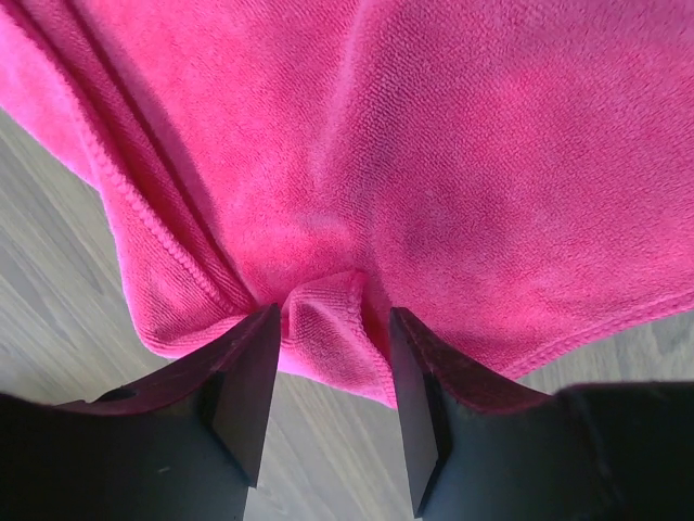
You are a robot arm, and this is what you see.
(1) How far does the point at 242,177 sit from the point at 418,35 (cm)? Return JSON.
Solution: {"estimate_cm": 8.5}
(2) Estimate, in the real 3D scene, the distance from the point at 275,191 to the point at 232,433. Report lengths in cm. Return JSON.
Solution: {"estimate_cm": 10.0}
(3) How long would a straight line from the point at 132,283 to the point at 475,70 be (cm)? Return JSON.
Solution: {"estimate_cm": 15.0}
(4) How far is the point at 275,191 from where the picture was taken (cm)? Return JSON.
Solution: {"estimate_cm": 16.8}
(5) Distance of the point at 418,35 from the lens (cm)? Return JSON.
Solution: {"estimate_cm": 12.0}
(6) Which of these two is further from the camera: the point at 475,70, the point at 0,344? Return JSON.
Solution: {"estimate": "point at 0,344"}
